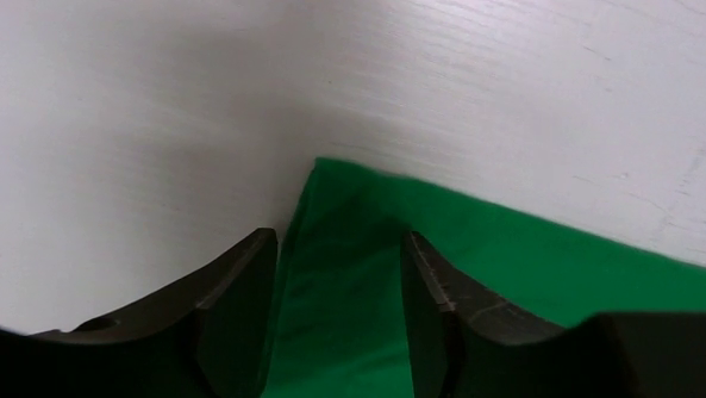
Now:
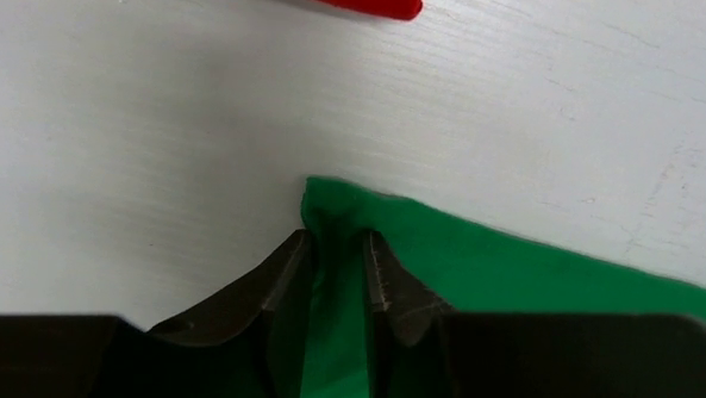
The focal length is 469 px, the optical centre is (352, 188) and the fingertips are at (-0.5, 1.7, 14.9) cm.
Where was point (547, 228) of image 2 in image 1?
[575, 205]
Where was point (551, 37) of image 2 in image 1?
[590, 2]
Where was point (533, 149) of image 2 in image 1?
[566, 121]
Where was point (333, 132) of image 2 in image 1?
[353, 104]
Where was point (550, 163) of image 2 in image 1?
[583, 136]
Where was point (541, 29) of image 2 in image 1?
out of view
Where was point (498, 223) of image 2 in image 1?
[520, 202]
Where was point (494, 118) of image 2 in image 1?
[526, 87]
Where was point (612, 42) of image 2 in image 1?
[654, 8]
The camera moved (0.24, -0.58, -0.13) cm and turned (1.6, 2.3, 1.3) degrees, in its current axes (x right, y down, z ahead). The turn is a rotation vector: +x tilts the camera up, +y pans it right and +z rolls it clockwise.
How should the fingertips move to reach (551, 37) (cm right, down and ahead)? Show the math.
Match in image 1: (590, 2)
Lens distortion: small
Corrected for the turn = (590, 2) rotated by (-1.6, -2.3, -1.3) degrees = (560, 15)
Shift in y = 15 - 37 = -22 px
Pixels from centre = 15 - 188 = -173 px
Depth = (focal length × move down - pixels from centre × move ahead) / shift = (469 × (-0.58) - (-173) × (-0.13)) / (-22) = (-272.02 - 22.49) / (-22) = -294.51 / (-22) = 13.4 cm
Right of the camera = (x - centre x) × depth / focal length = (551 - 352) × 13.4 / 469 = 5.7 cm
Down from the camera = (y - centre y) × depth / focal length = (37 - 188) × 13.4 / 469 = -4.3 cm
From the fingertips = (right, down, depth) - fingertips = (5.7, -4.3, 13.4) - (-0.5, 1.7, 14.9) = (6.2, -6.0, -1.5) cm
Between the fingers? no
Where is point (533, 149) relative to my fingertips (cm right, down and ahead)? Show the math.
Match in image 1: (566, 121)
Lens distortion: small
Corrected for the turn = (566, 121) rotated by (-1.6, -2.3, -1.3) degrees = (542, 131)
Shift in y = 131 - 149 = -18 px
Pixels from centre = 131 - 188 = -57 px
Depth = (focal length × move down - pixels from centre × move ahead) / shift = (469 × (-0.58) - (-57) × (-0.13)) / (-18) = (-272.02 - 7.41) / (-18) = -279.43 / (-18) = 15.5 cm
Right of the camera = (x - centre x) × depth / focal length = (533 - 352) × 15.5 / 469 = 6.0 cm
Down from the camera = (y - centre y) × depth / focal length = (149 - 188) × 15.5 / 469 = -1.3 cm
From the fingertips = (right, down, depth) - fingertips = (6.0, -1.3, 15.5) - (-0.5, 1.7, 14.9) = (6.5, -3.0, 0.6) cm
Between the fingers? no
